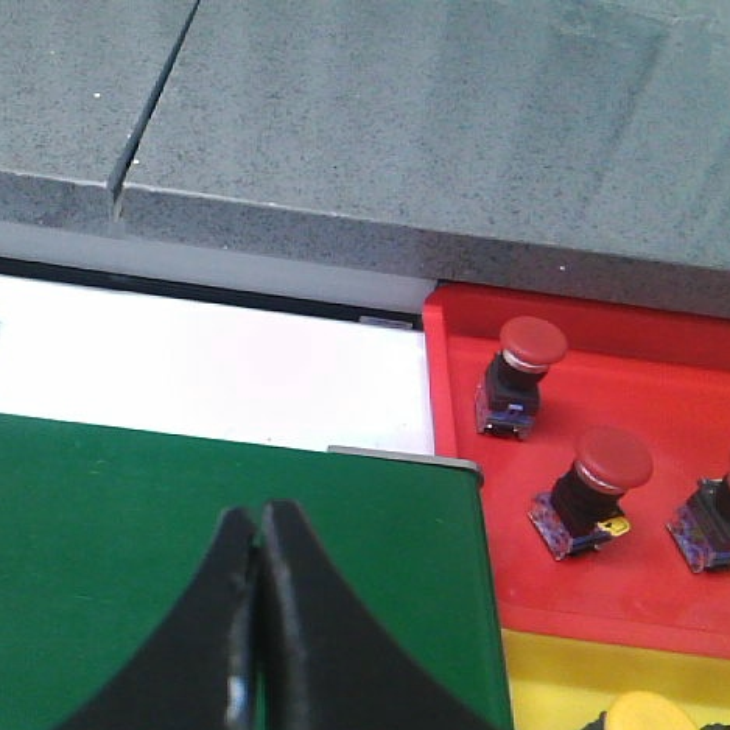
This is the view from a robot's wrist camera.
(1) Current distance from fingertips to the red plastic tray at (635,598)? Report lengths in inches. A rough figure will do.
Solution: That's about 15 inches.
